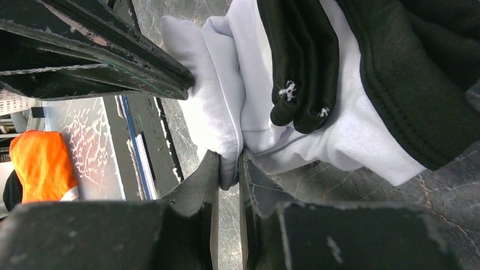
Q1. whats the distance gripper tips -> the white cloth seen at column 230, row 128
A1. 29 millimetres

